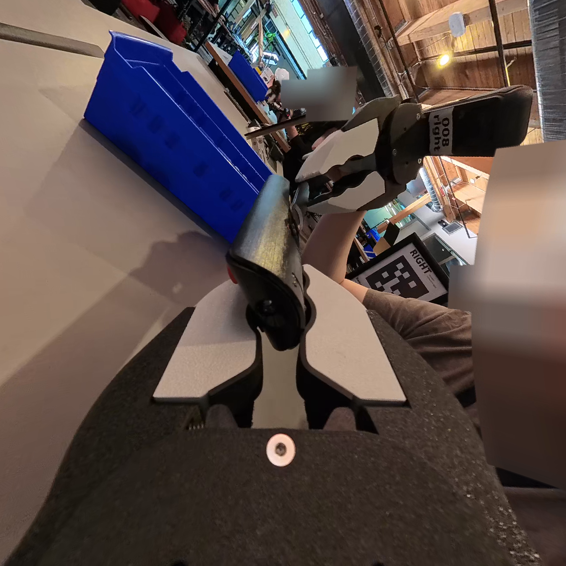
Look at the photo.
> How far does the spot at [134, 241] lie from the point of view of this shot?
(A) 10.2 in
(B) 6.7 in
A
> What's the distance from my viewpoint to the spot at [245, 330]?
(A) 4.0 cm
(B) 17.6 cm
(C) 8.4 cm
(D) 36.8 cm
C
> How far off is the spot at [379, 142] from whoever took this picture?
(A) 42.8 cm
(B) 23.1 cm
B
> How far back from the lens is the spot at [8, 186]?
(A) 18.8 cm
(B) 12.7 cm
A
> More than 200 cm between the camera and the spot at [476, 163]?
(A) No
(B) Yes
B
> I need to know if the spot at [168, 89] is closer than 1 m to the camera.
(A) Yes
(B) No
A
